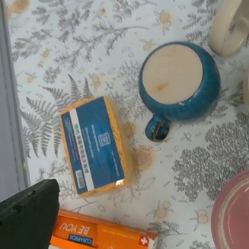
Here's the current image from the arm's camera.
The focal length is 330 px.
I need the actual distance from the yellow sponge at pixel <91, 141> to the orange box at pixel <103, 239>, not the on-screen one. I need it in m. 0.108 m
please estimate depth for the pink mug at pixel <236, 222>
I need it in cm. 22.9 cm
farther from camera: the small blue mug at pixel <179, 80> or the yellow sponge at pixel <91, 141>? the yellow sponge
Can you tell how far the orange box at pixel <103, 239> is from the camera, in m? 0.351 m
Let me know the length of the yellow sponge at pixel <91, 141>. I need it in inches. 4.4 in
